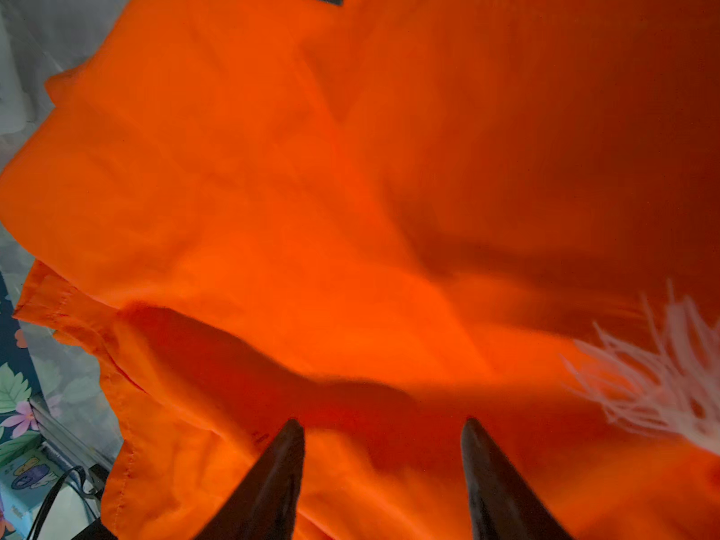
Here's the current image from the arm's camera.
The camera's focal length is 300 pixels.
Is it the case that the surface at (37,295) lies farther from the camera than the surface at (676,185)? Format: JSON
Answer:
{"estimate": true}
Compute the depth of the surface at (205,290) in camera coordinates. Answer in centimetres. Format: JSON
Answer:
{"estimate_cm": 19.2}
Which has more distance from the camera: the surface at (150,63) or the surface at (242,378)? Format: JSON
Answer:
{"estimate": "surface at (242,378)"}
Determine whether the surface at (681,143) or the surface at (346,498) is closer to the camera. Format: JSON
Answer:
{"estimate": "surface at (681,143)"}
If you stretched a string from the surface at (37,295) straight to the surface at (346,498), how long would it be (centimetres)? Format: JSON
Answer:
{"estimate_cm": 28.6}
